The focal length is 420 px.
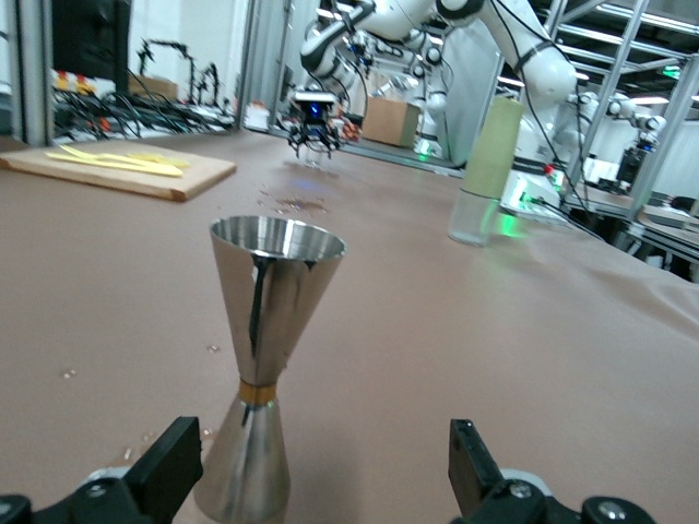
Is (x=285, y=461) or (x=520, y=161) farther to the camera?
(x=520, y=161)

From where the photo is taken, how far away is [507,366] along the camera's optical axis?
339 millimetres

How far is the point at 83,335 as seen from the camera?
260 millimetres

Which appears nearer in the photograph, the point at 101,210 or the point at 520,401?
the point at 520,401

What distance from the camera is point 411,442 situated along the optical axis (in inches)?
9.22

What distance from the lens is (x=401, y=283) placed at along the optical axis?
468 mm

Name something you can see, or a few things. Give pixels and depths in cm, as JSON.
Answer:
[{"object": "jigger", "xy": [259, 366], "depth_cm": 15.3}]

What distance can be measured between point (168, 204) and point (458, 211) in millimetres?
451

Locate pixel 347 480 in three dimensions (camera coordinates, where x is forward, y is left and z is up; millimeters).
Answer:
(200, 3, -102)

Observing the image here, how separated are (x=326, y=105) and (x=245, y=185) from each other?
547 mm

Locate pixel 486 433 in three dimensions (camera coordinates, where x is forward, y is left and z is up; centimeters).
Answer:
(25.5, -8.1, -10.2)

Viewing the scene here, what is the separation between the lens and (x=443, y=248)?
25.72 inches

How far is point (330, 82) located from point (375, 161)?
59.1 cm

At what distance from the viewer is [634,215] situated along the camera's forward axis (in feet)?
6.25

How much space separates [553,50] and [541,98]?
0.10 m

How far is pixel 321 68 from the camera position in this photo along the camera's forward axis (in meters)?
1.22

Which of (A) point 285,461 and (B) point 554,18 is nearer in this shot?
(A) point 285,461

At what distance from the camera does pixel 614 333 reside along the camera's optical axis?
0.46 metres
